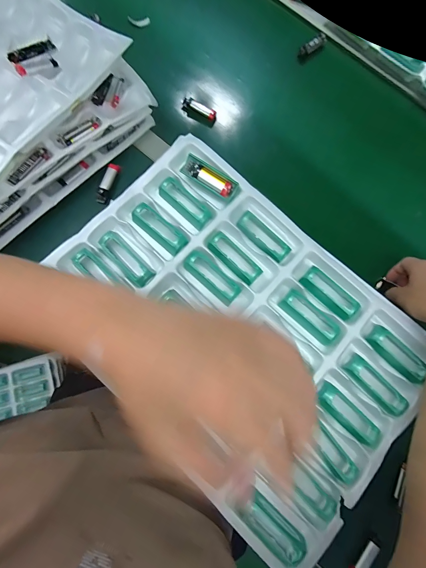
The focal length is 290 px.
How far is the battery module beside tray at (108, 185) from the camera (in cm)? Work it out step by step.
Endpoints: (115, 164), (99, 203)
Physical size ≈ 7.0 cm
Size in pixels = sqrt((115 - 99)^2 + (203 - 164)^2) = 42 px
Distance from the camera = focal length * physical size / size in pixels = 290 * 7.0 / 42 = 48.3 cm
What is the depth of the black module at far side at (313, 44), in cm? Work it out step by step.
Endpoints: (298, 56), (325, 37)
Physical size ≈ 6.6 cm
Size in pixels = sqrt((325 - 298)^2 + (56 - 37)^2) = 33 px
Distance from the camera = focal length * physical size / size in pixels = 290 * 6.6 / 33 = 58.0 cm
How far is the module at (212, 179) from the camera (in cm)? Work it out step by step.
Endpoints: (185, 161), (234, 193)
Physical size ≈ 7.8 cm
Size in pixels = sqrt((234 - 185)^2 + (193 - 161)^2) = 59 px
Distance from the camera = focal length * physical size / size in pixels = 290 * 7.8 / 59 = 38.3 cm
